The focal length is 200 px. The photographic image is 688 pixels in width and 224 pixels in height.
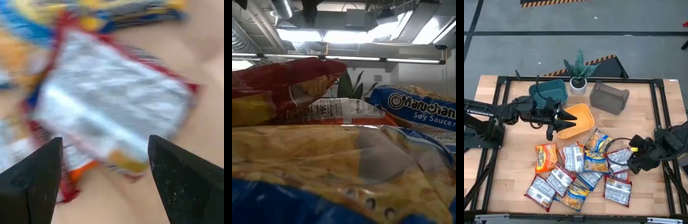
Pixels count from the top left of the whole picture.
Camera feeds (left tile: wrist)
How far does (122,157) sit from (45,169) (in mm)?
135

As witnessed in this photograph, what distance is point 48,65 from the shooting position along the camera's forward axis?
0.20 m

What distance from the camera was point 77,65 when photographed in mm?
197

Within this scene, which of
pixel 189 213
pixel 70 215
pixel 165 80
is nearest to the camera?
pixel 189 213

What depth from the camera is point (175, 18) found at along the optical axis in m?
0.21

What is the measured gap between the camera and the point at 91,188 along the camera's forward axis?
239 mm

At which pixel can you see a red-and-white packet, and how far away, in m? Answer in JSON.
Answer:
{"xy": [112, 112], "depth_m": 0.194}

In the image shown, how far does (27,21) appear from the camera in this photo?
7.76 inches

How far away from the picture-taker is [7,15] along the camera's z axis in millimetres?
199

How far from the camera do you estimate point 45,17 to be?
19.6 centimetres

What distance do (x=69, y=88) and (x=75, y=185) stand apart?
11.8 centimetres

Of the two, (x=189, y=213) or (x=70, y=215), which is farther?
(x=70, y=215)

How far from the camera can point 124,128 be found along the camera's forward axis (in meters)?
0.19

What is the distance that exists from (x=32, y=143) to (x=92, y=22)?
0.14 metres

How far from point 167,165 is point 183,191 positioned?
13 mm

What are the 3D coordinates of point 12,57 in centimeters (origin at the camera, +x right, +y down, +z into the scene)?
(-10.5, -5.8, 20.2)

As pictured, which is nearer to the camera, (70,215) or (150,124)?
(150,124)

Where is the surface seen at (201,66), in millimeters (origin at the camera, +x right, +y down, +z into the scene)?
(88, -45, 214)
